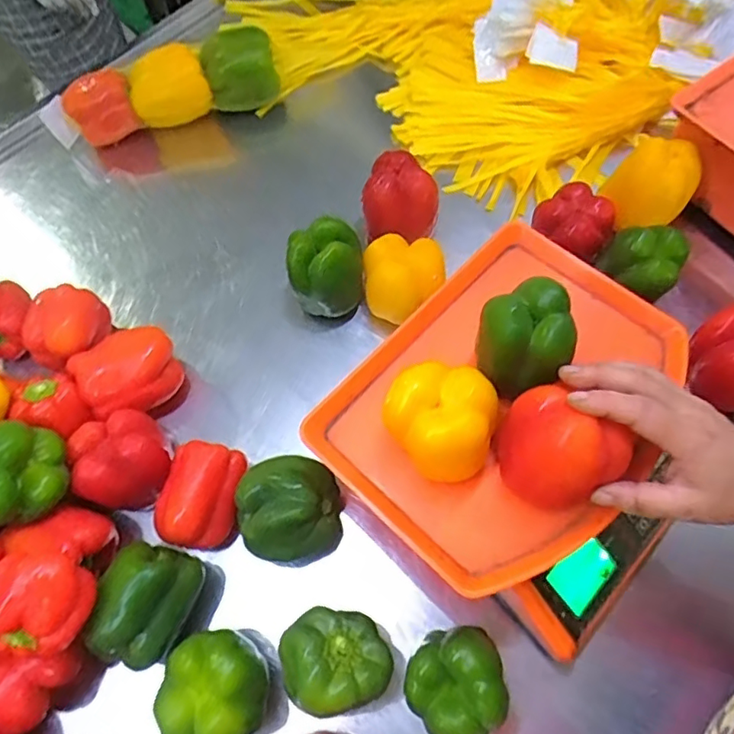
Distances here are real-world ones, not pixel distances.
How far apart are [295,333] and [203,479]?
21.2 cm

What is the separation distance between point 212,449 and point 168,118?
494 millimetres

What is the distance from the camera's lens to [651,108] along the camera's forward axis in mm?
690

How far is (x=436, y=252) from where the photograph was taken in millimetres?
589

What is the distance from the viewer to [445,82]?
73.0 cm

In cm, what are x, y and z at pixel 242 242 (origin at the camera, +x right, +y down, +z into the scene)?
(-15.5, -15.5, 69.3)

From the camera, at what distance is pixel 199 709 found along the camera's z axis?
422mm

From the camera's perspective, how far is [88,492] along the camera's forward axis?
0.492m

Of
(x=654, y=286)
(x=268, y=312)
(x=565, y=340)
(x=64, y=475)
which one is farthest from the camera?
(x=268, y=312)

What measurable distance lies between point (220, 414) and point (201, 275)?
179 millimetres

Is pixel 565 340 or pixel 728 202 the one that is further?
pixel 728 202

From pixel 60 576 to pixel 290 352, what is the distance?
310 mm

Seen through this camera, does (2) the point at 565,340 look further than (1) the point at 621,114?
No

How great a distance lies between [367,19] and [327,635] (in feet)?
2.683

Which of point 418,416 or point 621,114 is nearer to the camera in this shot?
point 418,416

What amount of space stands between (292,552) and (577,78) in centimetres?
64.8

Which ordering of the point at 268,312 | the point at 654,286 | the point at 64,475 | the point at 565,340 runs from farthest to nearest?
1. the point at 268,312
2. the point at 654,286
3. the point at 64,475
4. the point at 565,340

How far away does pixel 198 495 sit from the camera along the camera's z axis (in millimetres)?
496

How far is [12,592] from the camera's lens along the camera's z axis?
0.390 meters

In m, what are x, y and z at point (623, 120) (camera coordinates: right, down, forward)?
(0.315, -0.303, 0.685)

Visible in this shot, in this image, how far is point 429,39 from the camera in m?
0.788

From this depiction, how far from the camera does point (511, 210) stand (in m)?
0.705

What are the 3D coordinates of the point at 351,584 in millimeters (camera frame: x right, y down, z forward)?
(-18, 252, 644)
